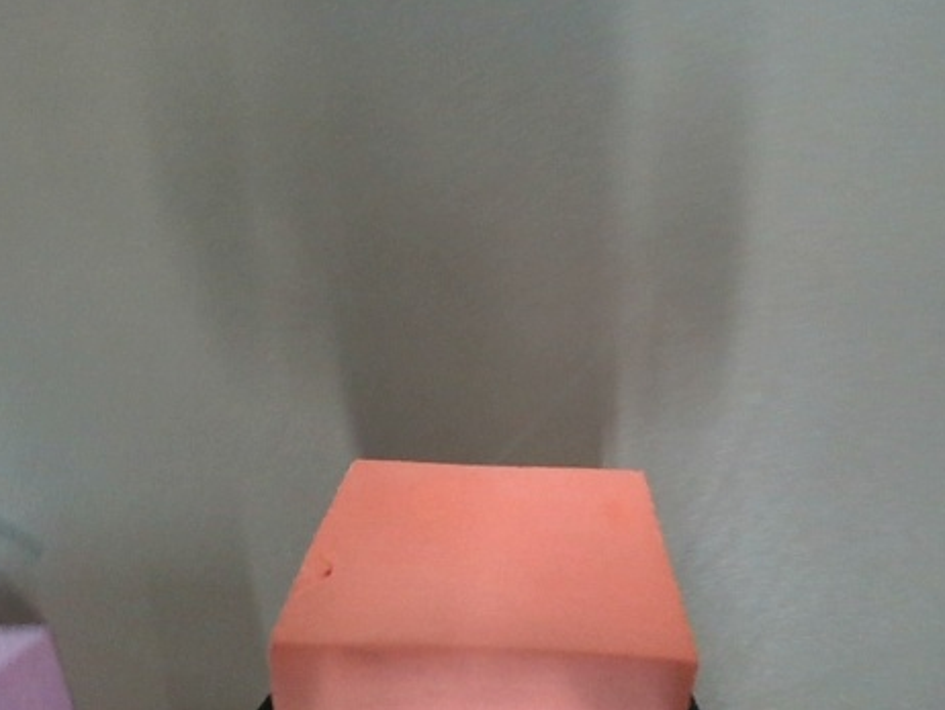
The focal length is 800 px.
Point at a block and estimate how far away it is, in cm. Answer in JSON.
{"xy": [483, 647], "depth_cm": 11.0}
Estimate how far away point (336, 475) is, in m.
0.225
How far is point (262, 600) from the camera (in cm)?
24.0
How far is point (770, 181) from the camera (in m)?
0.189
